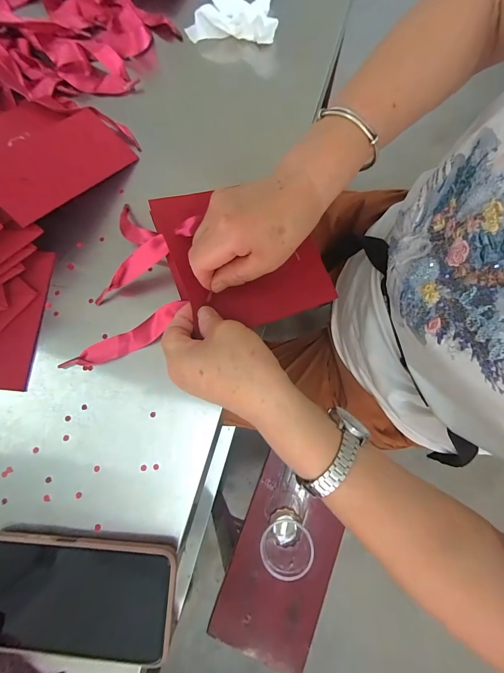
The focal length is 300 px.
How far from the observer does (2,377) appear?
28.6 centimetres

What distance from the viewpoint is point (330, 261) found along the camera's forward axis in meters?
0.480

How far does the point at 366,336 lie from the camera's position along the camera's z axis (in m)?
0.351

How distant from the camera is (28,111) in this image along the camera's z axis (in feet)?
1.055

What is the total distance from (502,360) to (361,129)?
0.610 ft

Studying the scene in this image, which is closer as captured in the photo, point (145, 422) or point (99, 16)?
point (145, 422)

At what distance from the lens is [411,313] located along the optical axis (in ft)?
0.857

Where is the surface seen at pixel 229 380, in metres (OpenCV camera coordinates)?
(-0.015, 0.028, 0.199)

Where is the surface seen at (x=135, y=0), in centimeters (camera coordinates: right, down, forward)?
(-15.3, -44.0, 37.8)

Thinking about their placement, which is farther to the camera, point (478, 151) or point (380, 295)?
point (380, 295)

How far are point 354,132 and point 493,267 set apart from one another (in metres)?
0.138

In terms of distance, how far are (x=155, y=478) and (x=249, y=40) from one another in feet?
1.620

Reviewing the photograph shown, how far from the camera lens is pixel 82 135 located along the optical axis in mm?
307

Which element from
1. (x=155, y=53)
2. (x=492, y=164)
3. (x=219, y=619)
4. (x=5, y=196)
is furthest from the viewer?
(x=219, y=619)

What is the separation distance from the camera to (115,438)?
276mm

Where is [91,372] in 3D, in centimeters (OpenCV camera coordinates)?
(-15.3, 3.3, 28.9)

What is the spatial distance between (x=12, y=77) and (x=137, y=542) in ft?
1.609

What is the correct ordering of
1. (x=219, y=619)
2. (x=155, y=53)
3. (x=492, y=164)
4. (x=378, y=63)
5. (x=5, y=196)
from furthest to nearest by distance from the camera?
(x=219, y=619), (x=155, y=53), (x=5, y=196), (x=378, y=63), (x=492, y=164)

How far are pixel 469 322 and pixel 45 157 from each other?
395mm

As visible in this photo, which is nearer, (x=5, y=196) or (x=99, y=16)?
(x=5, y=196)

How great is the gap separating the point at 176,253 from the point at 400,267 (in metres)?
0.205

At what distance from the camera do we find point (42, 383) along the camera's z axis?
0.289 m

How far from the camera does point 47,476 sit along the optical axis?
0.901 ft
